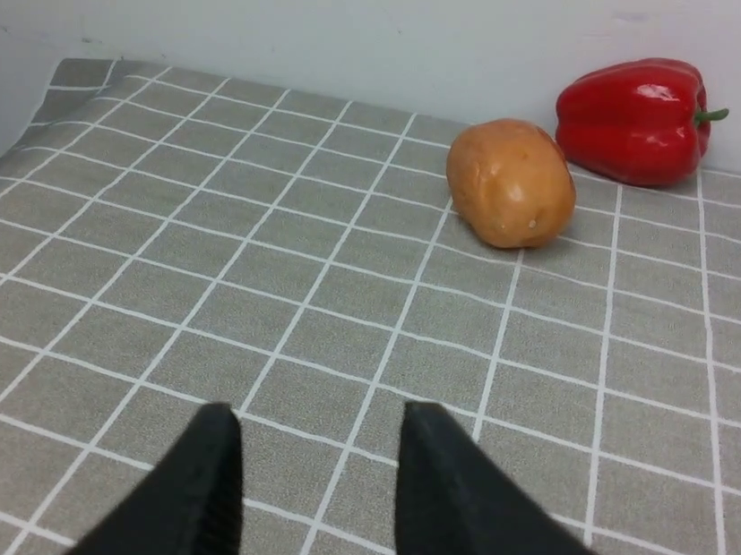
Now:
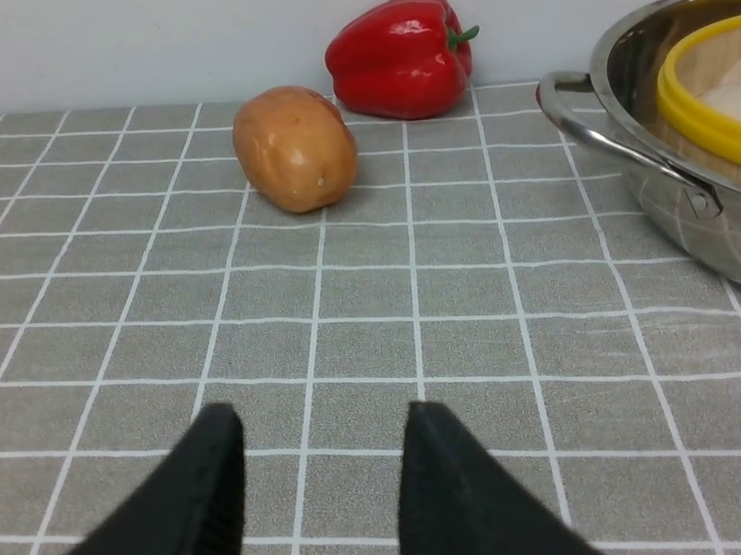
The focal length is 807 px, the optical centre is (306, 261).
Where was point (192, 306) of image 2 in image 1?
[374, 308]
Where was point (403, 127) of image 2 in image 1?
[618, 190]
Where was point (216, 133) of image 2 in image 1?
[427, 147]
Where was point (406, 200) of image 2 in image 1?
[610, 264]
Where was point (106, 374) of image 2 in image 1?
[283, 349]
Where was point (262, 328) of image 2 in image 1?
[440, 350]
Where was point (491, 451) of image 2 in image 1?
[658, 547]
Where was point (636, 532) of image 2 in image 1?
out of view
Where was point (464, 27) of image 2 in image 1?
[711, 106]
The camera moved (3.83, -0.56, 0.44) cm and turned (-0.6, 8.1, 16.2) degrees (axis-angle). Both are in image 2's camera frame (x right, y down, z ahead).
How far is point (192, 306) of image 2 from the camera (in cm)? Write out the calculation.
Same point in image 1: (374, 308)
Lens distortion: small
Corrected for the turn = (374, 308) rotated by (0.6, -8.1, -16.2) degrees = (270, 295)
Shift in x = 270 − 192 = 78 px
Pixels from centre = 270 − 306 = -36 px
Depth = (focal length × move right − pixels from centre × move ahead) / shift = (807 × 3.83 − (-36) × 0.44) / 78 = (3090.81 − (-15.84)) / 78 = 3106.65 / 78 = 39.8 cm
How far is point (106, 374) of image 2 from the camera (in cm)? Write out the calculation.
Same point in image 1: (283, 349)
Lens distortion: small
Corrected for the turn = (283, 349) rotated by (0.6, -8.1, -16.2) degrees = (194, 361)
Shift in x = 194 − 106 = 88 px
Pixels from centre = 194 − 306 = -112 px
Depth = (focal length × move right − pixels from centre × move ahead) / shift = (807 × 3.83 − (-112) × 0.44) / 88 = (3090.81 − (-49.28)) / 88 = 3140.09 / 88 = 35.7 cm
